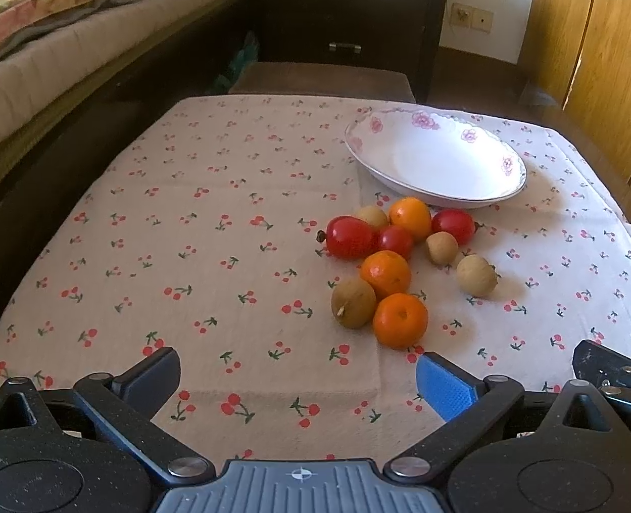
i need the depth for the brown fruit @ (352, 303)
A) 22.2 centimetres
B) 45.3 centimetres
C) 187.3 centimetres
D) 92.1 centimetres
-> A
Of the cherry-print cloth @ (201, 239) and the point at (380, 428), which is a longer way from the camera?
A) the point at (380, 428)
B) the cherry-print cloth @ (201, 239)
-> B
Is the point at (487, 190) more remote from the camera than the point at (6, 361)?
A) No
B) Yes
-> B
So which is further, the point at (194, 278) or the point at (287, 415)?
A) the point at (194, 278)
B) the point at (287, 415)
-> A
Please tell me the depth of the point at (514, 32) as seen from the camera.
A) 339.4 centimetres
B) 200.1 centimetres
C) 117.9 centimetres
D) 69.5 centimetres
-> C
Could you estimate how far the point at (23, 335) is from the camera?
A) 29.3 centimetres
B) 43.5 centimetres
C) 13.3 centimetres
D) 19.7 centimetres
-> D
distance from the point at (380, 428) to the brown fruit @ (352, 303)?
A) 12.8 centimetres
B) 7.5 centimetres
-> B
